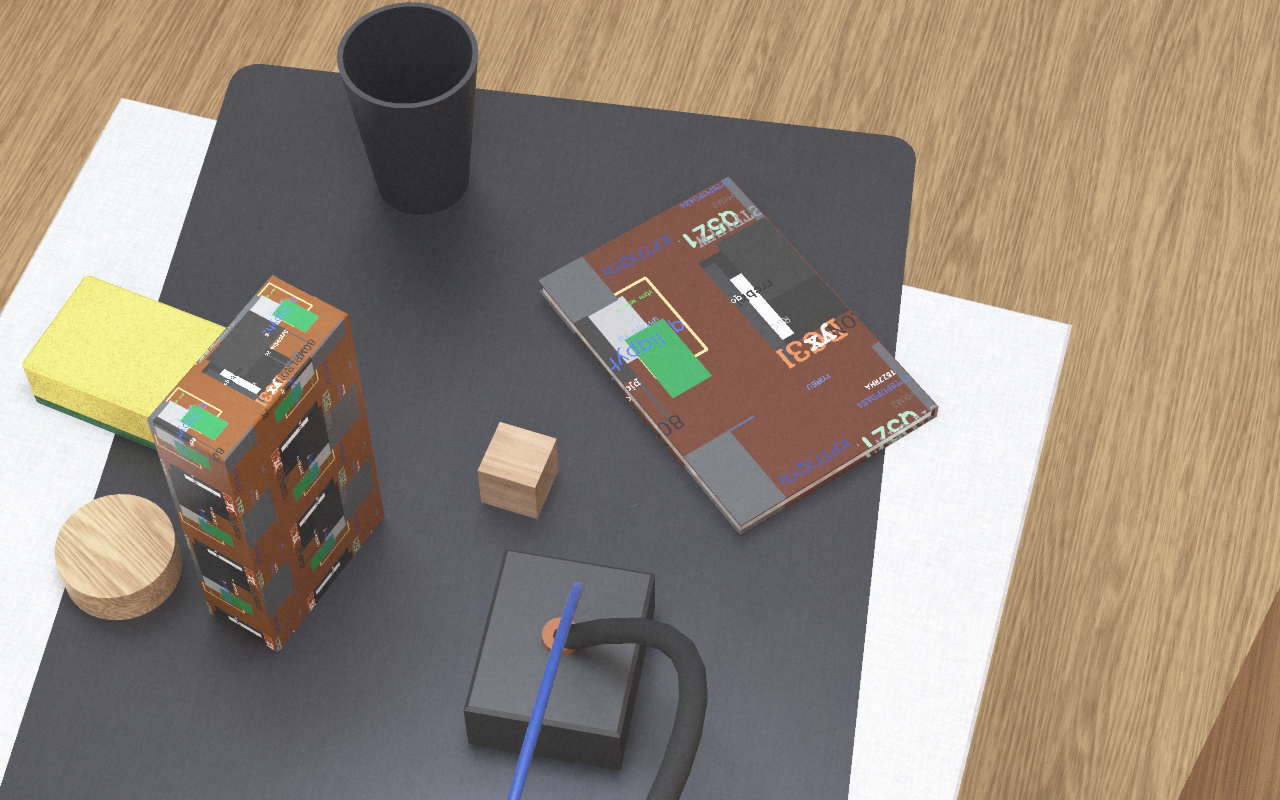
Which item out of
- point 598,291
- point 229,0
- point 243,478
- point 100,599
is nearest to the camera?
point 243,478

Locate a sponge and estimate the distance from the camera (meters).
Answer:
[115,357], 1.169 meters

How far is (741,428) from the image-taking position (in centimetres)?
117.5

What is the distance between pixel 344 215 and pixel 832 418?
0.968ft

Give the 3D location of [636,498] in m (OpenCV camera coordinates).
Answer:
(-0.002, 0.050, 1.164)

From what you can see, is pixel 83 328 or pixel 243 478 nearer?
pixel 243 478

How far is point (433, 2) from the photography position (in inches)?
94.98

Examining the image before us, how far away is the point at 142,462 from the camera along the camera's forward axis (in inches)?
46.30

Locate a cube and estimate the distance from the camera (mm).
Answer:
(518, 470), 1138 mm

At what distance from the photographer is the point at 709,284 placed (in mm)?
1225

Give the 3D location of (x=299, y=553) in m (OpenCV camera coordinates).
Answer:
(-0.160, 0.072, 1.084)

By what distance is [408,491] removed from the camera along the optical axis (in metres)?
1.167

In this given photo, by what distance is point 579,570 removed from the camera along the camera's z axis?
1097 millimetres

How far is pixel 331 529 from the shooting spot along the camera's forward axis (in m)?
1.105

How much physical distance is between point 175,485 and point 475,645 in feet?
0.584

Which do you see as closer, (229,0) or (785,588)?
(785,588)

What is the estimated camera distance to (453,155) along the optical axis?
122.7cm

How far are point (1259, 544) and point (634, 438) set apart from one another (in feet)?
3.401

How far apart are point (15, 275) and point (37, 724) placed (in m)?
1.196
